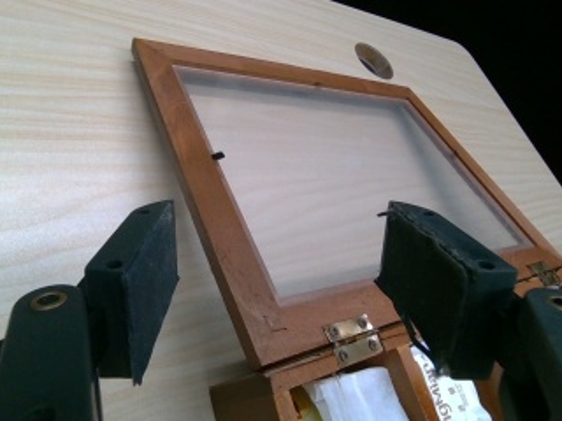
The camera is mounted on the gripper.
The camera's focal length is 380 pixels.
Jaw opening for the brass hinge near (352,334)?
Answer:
1.5 cm
